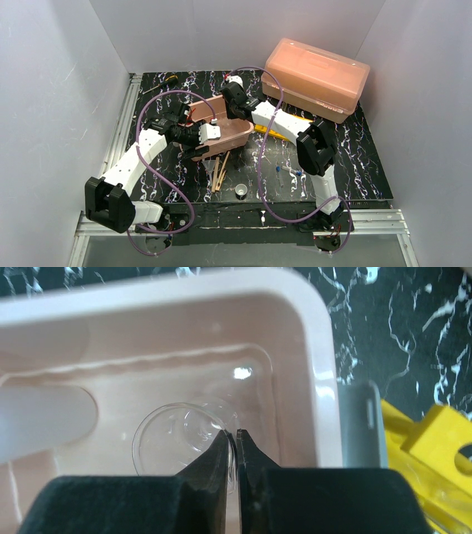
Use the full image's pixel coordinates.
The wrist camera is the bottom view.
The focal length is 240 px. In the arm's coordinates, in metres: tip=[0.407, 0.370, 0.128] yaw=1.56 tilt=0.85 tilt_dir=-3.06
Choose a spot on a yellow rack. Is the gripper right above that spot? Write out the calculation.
Yellow rack: at (434, 439)
Going straight down, the gripper lands at: (237, 416)
Offset right in the picture ≈ 0.134 m
Offset up in the picture ≈ -0.008 m
Picture right, in the arm's axes = (cos(yaw), sin(yaw)) = (cos(1.56), sin(1.56)) = (0.011, 1.000)
Picture up, in the arm's axes = (-sin(yaw), cos(yaw)) = (-1.000, 0.011)
Move = offset right * picture right + offset up * picture up = 0.134 * (0.011, 1.000) + (-0.008) * (-1.000, 0.011) = (0.009, 0.134) m
New position = tip + move = (0.407, 0.370) + (0.009, 0.134) = (0.416, 0.504) m
Length of the move = sqrt(0.009^2 + 0.134^2) = 0.134 m
Lined up (within 0.02 m)? 0.134 >= 0.02, so no
